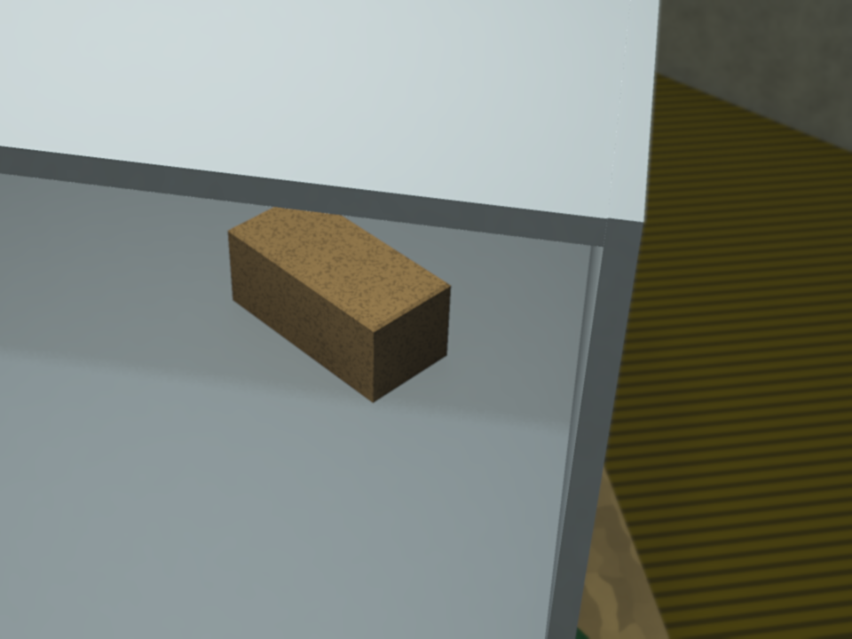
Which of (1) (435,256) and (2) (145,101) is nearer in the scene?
(2) (145,101)

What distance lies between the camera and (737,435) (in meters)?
2.442

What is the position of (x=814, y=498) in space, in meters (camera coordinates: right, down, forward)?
(0.651, 0.300, 2.331)

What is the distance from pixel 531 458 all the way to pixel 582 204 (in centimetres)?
15.8

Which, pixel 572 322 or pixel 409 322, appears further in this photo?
pixel 572 322

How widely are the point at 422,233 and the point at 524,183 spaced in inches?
8.67

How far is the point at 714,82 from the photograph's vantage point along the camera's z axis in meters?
3.316

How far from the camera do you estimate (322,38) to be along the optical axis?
0.842ft

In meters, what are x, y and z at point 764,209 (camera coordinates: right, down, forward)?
(0.724, -0.235, 2.976)

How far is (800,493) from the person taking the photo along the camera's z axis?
2338 mm

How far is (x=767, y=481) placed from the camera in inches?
92.83

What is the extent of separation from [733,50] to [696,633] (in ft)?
5.278

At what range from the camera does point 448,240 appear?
44.0cm

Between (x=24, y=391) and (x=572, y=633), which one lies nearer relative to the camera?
(x=572, y=633)

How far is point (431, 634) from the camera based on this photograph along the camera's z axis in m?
0.322

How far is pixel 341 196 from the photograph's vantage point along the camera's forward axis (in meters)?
0.221

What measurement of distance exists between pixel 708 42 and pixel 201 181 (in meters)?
3.191

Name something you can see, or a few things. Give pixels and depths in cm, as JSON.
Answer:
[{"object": "box", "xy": [341, 296], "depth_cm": 37.3}]
